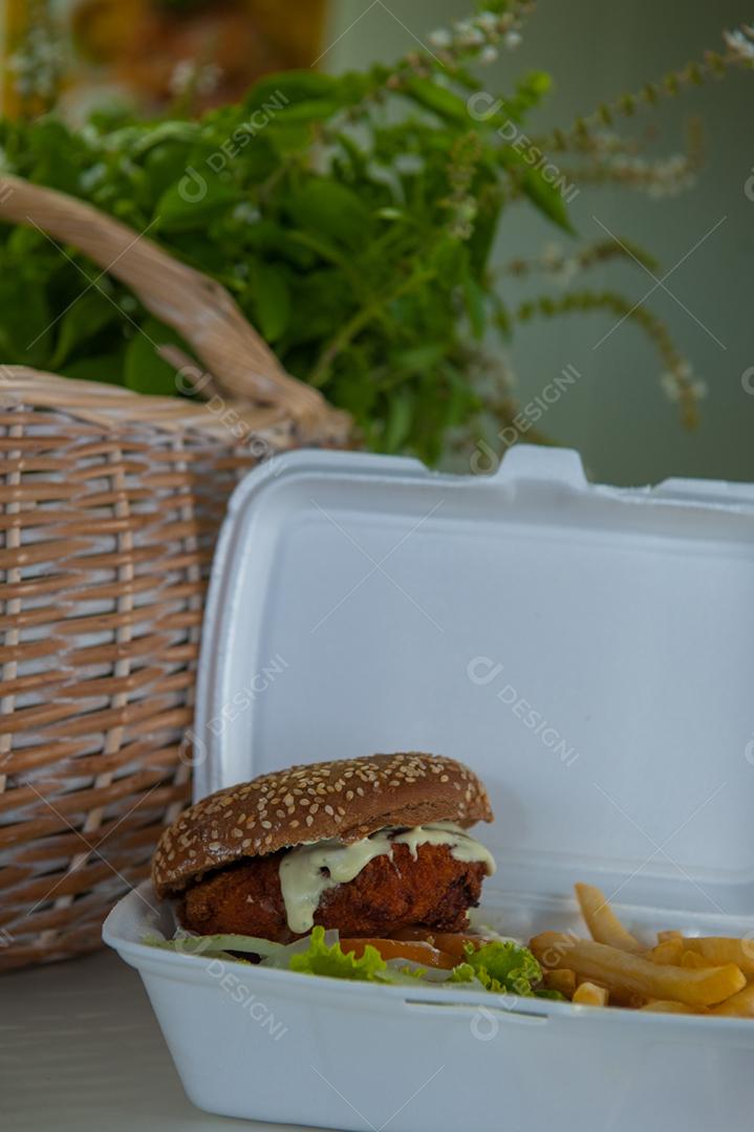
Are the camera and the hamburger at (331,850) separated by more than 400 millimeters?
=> Yes.
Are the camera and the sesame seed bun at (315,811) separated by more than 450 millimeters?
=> Yes.
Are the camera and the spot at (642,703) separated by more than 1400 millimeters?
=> No.
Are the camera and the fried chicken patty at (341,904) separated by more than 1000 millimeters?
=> No.
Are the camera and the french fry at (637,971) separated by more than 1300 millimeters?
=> No.
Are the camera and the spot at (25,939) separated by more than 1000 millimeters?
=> No.
